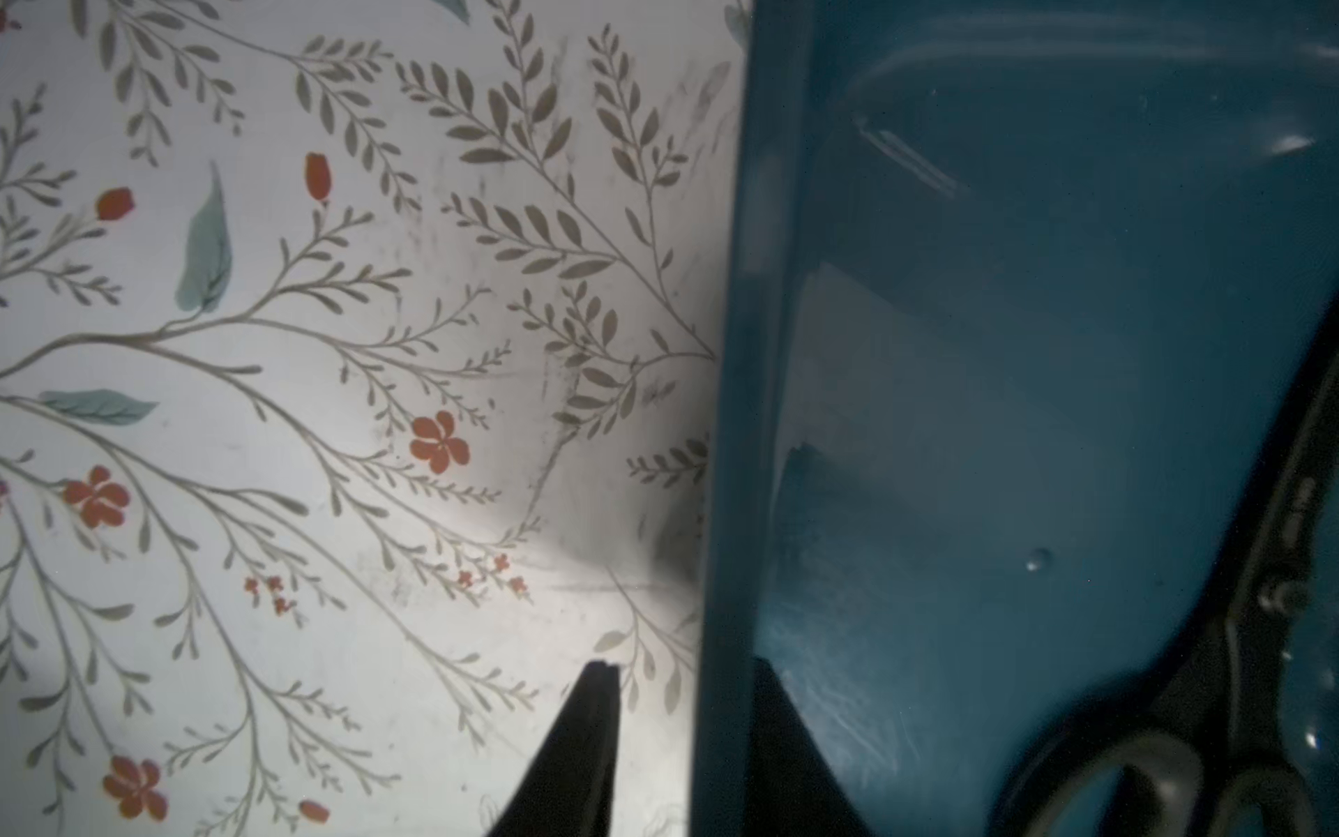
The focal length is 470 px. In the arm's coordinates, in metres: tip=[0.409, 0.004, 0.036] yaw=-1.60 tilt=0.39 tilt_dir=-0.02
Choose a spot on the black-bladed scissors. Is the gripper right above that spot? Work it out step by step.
Black-bladed scissors: at (1188, 736)
Spot straight below the gripper: (669, 625)
Error right in the image ≈ 0.122 m
Error up in the image ≈ -0.022 m
Image right, in the arm's axes = (cos(yaw), sin(yaw)) = (cos(-1.60), sin(-1.60)) = (-0.029, -1.000)
Image up, in the arm's axes = (-sin(yaw), cos(yaw)) = (1.000, -0.029)
Move = error right × image right + error up × image up = 0.122 × (-0.029, -1.000) + (-0.022) × (1.000, -0.029) = (-0.026, -0.121) m
Goal = tip + move = (0.409, 0.004) + (-0.026, -0.121) = (0.383, -0.117) m
Length of the move = √((-0.026)² + (-0.121)²) = 0.124 m
Lined up (within 0.02 m)? 0.124 ≥ 0.02, so no
